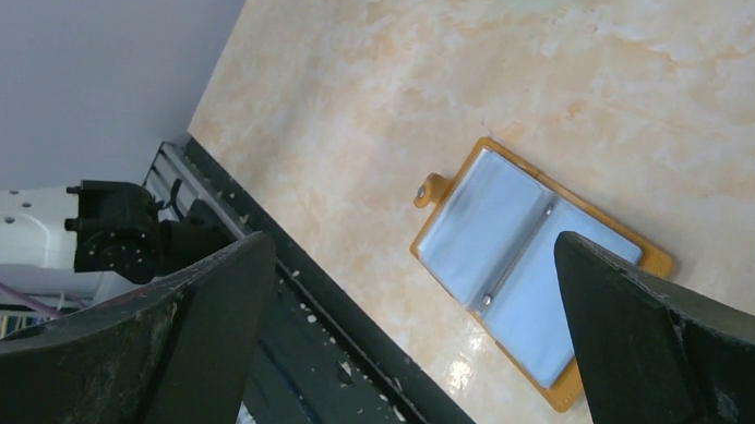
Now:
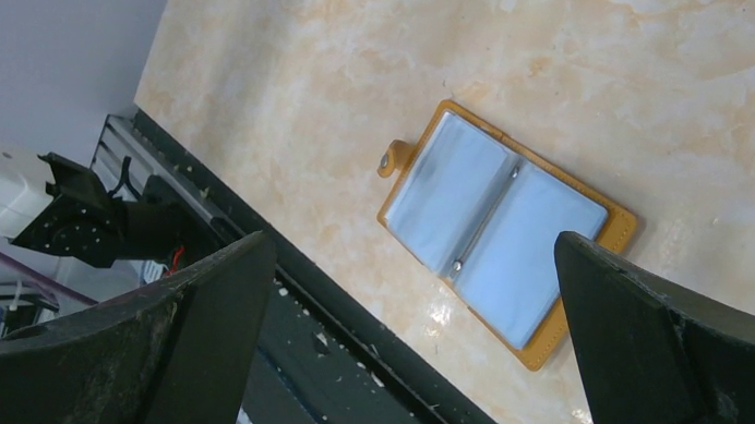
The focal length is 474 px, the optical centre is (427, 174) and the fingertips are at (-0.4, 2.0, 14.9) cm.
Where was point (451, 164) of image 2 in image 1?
[486, 198]
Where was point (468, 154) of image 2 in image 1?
[503, 189]
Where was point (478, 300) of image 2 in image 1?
[506, 335]
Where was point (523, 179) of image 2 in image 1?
[557, 215]
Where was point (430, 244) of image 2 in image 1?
[461, 277]
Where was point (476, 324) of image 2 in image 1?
[503, 360]
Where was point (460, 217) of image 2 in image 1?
[493, 251]
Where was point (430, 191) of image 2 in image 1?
[464, 224]
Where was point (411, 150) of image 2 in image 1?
[448, 185]
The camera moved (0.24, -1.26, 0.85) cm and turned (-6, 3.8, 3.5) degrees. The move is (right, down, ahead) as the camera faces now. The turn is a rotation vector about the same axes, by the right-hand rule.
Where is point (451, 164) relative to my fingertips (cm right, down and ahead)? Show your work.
Same point in image 1: (486, 198)
Lens distortion: small
Without the rotation = (486, 198) rotated by (6, -3.8, -3.5) degrees = (454, 146)
Shift in y = 146 − 164 = -18 px
Pixels from centre = 146 − 174 = -28 px
Depth = (focal length × move down − pixels from centre × move ahead) ÷ shift = (474 × (-1.26) − (-28) × 0.85) ÷ (-18) = (-597.24 − (-23.8)) ÷ (-18) = -573.44 ÷ (-18) = 31.9 cm
Right of the camera = (x − centre x) × depth ÷ focal length = (451 − 427) × 31.9 ÷ 474 = 1.6 cm
Down from the camera = (y − centre y) × depth ÷ focal length = (164 − 174) × 31.9 ÷ 474 = -0.7 cm
From the fingertips = (right, down, depth) − fingertips = (1.6, -0.7, 31.9) − (-0.4, 2.0, 14.9) = (2.0, -2.7, 17.0) cm
Would the fingertips close on that exact spot? no
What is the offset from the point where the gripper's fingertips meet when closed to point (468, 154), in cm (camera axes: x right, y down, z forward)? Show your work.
Same point in image 1: (503, 189)
Lens distortion: small
Without the rotation = (503, 189) rotated by (6, -3.8, -3.5) degrees = (470, 136)
Shift in y = 136 − 154 = -18 px
Pixels from centre = 136 − 174 = -38 px
Depth = (focal length × move down − pixels from centre × move ahead) ÷ shift = (474 × (-1.26) − (-38) × 0.85) ÷ (-18) = (-597.24 − (-32.3)) ÷ (-18) = -564.94 ÷ (-18) = 31.4 cm
Right of the camera = (x − centre x) × depth ÷ focal length = (468 − 427) × 31.4 ÷ 474 = 2.7 cm
Down from the camera = (y − centre y) × depth ÷ focal length = (154 − 174) × 31.4 ÷ 474 = -1.3 cm
From the fingertips = (right, down, depth) − fingertips = (2.7, -1.3, 31.4) − (-0.4, 2.0, 14.9) = (3.1, -3.3, 16.5) cm
Would the fingertips close on that exact spot? no
